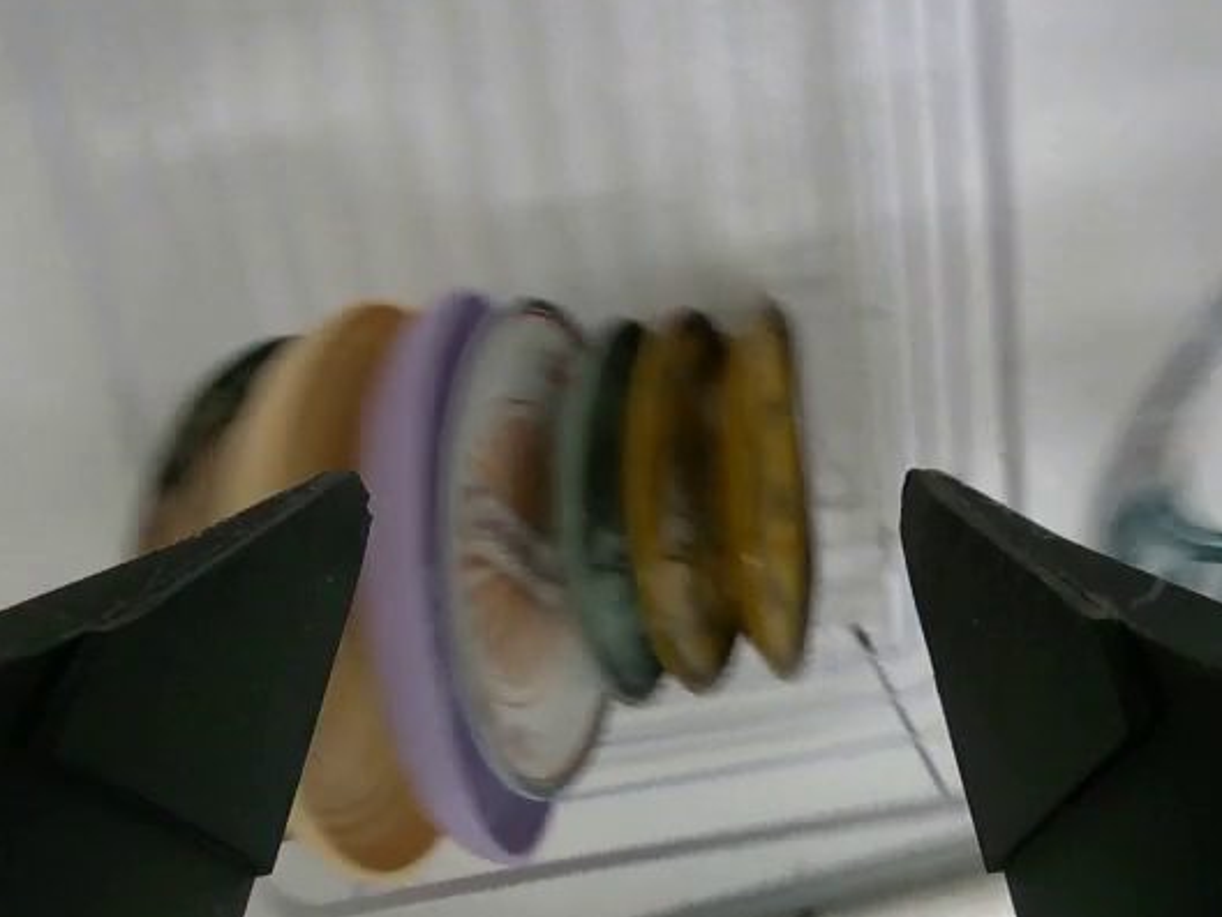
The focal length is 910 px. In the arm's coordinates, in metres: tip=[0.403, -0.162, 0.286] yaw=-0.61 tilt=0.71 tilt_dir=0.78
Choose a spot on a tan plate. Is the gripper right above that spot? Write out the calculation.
Tan plate: at (356, 811)
Where the gripper would land: (566, 327)
Error right in the picture ≈ -0.069 m
Error up in the picture ≈ -0.121 m
Picture right, in the arm's axes = (cos(yaw), sin(yaw)) = (cos(-0.61), sin(-0.61)) = (0.820, -0.573)
Picture up, in the arm's axes = (-sin(yaw), cos(yaw)) = (0.573, 0.820)
Move = error right · picture right + error up · picture up = -0.069 · (0.820, -0.573) + (-0.121) · (0.573, 0.820) = (-0.126, -0.060) m
Goal = tip + move = (0.403, -0.162) + (-0.126, -0.060) = (0.277, -0.222) m
Length of the move = √((-0.126)² + (-0.060)²) = 0.140 m
Lined up (within 0.02 m)? 0.140 ≥ 0.02, so no
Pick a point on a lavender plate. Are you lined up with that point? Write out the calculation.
Lavender plate: at (495, 823)
Where the gripper would land: (566, 327)
Error right in the picture ≈ -0.030 m
Error up in the picture ≈ -0.126 m
Picture right, in the arm's axes = (cos(yaw), sin(yaw)) = (cos(-0.61), sin(-0.61)) = (0.820, -0.573)
Picture up, in the arm's axes = (-sin(yaw), cos(yaw)) = (0.573, 0.820)
Move = error right · picture right + error up · picture up = -0.030 · (0.820, -0.573) + (-0.126) · (0.573, 0.820) = (-0.097, -0.086) m
Goal = tip + move = (0.403, -0.162) + (-0.097, -0.086) = (0.306, -0.248) m
Length of the move = √((-0.097)² + (-0.086)²) = 0.130 m
Lined up (within 0.02 m)? 0.130 ≥ 0.02, so no
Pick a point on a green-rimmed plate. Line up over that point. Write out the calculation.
Green-rimmed plate: at (592, 423)
Where the gripper would land: (566, 327)
Error right in the picture ≈ 0.005 m
Error up in the picture ≈ -0.025 m
Picture right, in the arm's axes = (cos(yaw), sin(yaw)) = (cos(-0.61), sin(-0.61)) = (0.820, -0.573)
Picture up, in the arm's axes = (-sin(yaw), cos(yaw)) = (0.573, 0.820)
Move = error right · picture right + error up · picture up = 0.005 · (0.820, -0.573) + (-0.025) · (0.573, 0.820) = (-0.010, -0.023) m
Goal = tip + move = (0.403, -0.162) + (-0.010, -0.023) = (0.393, -0.185) m
Length of the move = √((-0.010)² + (-0.023)²) = 0.025 m
Lined up already (within 0.02 m)? 0.025 ≥ 0.02, so no
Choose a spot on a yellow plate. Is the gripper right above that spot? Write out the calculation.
Yellow plate: at (673, 530)
Where the gripper would land: (566, 327)
Error right in the picture ≈ 0.029 m
Error up in the picture ≈ -0.058 m
Picture right, in the arm's axes = (cos(yaw), sin(yaw)) = (cos(-0.61), sin(-0.61)) = (0.820, -0.573)
Picture up, in the arm's axes = (-sin(yaw), cos(yaw)) = (0.573, 0.820)
Move = error right · picture right + error up · picture up = 0.029 · (0.820, -0.573) + (-0.058) · (0.573, 0.820) = (-0.009, -0.064) m
Goal = tip + move = (0.403, -0.162) + (-0.009, -0.064) = (0.394, -0.226) m
Length of the move = √((-0.009)² + (-0.064)²) = 0.065 m
Lined up (within 0.02 m)? 0.065 ≥ 0.02, so no
